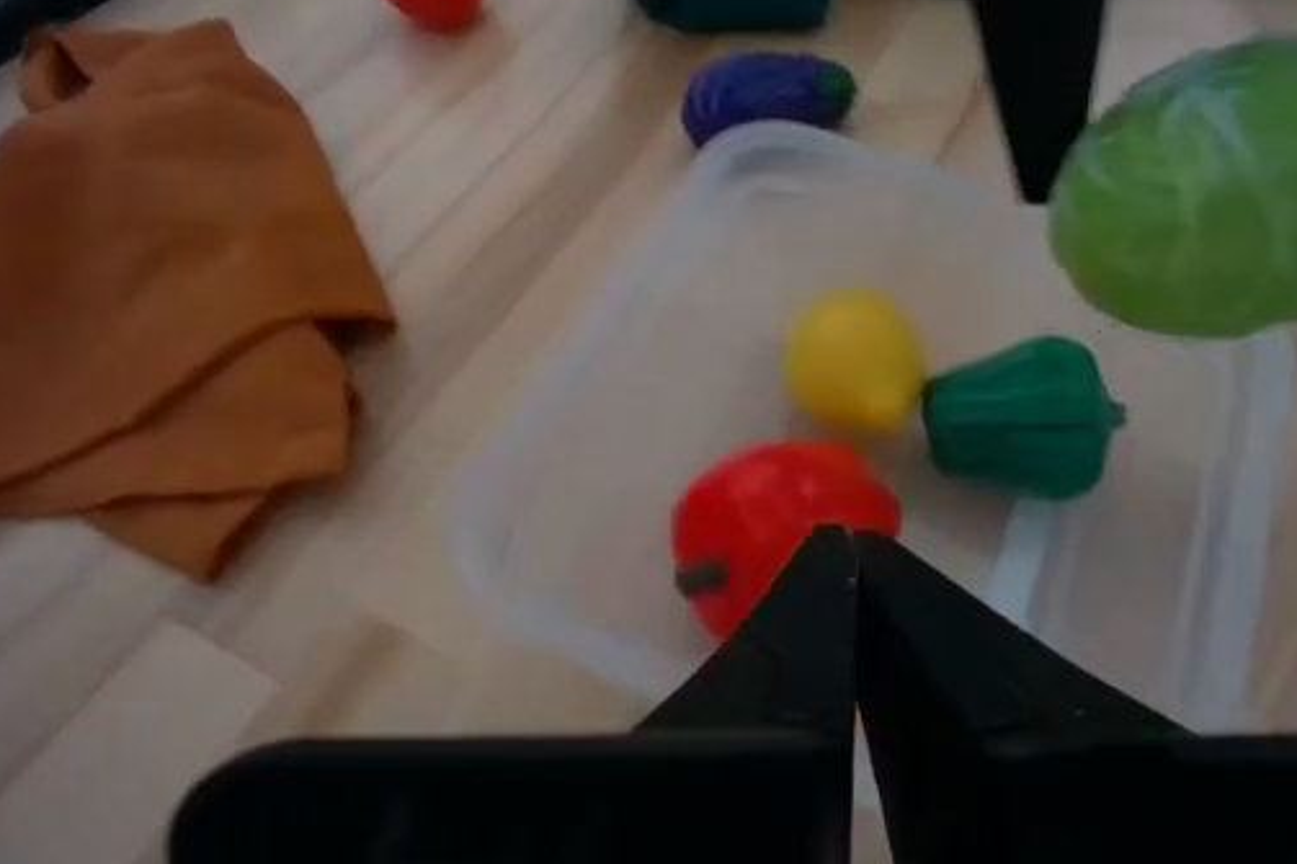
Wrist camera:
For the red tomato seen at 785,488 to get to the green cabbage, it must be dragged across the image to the right.
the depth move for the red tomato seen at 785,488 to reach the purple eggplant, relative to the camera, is farther
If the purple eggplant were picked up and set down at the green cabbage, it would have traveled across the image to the right.
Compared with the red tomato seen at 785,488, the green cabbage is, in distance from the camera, closer.
